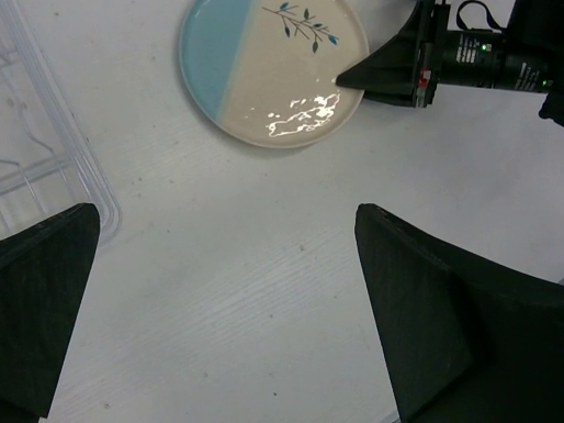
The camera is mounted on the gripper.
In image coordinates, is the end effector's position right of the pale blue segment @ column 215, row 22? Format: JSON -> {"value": true}
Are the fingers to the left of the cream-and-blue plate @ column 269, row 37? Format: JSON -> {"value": true}
